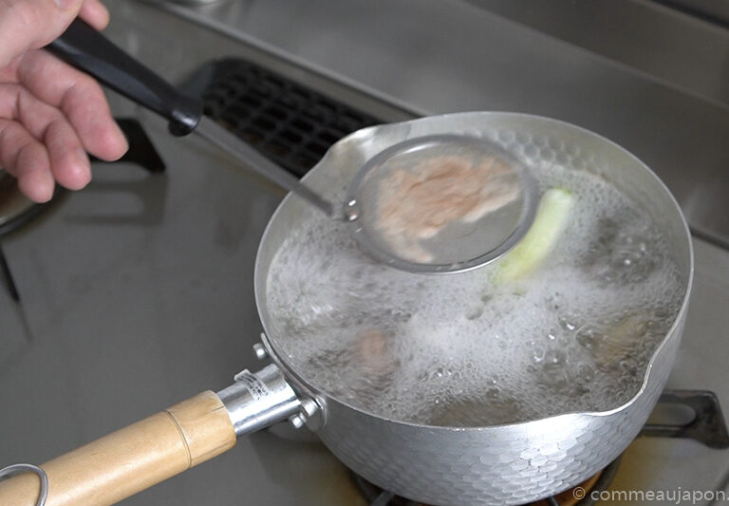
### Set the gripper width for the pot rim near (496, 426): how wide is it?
About 0.182 m

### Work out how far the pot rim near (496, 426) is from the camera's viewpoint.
About 0.534 m

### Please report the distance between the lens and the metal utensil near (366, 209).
About 0.656 m

